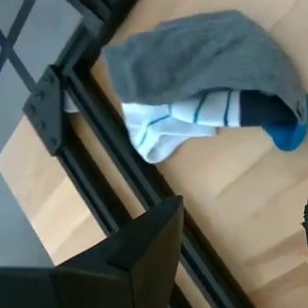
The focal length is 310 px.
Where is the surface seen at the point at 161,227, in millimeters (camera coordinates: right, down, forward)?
(2, 19, 81)

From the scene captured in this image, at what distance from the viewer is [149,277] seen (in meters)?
0.073

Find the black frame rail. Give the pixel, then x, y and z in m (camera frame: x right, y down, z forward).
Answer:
(134, 169), at (-0.015, 0.013, 0.263)

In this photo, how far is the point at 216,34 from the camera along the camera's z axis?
0.194 meters

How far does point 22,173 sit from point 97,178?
13.0 centimetres

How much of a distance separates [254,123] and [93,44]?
0.555ft

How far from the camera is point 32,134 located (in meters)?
0.365

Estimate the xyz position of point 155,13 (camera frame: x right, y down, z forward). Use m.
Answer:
(0.002, -0.112, 0.247)

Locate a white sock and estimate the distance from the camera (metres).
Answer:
[171, 128], 0.233 metres

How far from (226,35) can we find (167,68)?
0.144ft

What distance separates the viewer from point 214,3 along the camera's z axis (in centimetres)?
21.5

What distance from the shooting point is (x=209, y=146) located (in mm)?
233

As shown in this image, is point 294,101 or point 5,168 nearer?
point 294,101

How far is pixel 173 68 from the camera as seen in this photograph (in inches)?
7.77

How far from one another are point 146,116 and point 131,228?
0.174 m

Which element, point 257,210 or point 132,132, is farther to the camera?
point 132,132

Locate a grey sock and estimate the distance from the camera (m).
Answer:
[204,67], 0.191 m

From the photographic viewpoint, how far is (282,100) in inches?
6.56

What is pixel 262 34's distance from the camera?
0.190 m

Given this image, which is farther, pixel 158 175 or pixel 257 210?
pixel 158 175
